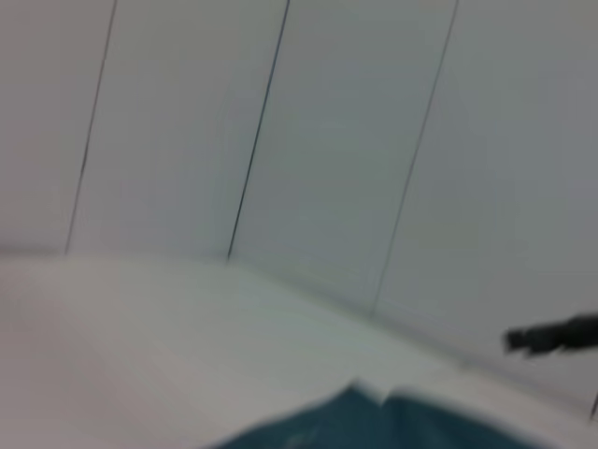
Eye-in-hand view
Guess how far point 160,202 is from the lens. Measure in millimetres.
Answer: 1116 mm.
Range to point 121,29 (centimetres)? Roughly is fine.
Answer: 96 cm.
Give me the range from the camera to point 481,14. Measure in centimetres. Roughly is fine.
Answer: 94 cm.
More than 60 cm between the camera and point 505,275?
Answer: Yes.
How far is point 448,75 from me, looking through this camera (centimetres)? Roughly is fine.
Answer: 97 cm.
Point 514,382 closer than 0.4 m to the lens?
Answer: No.
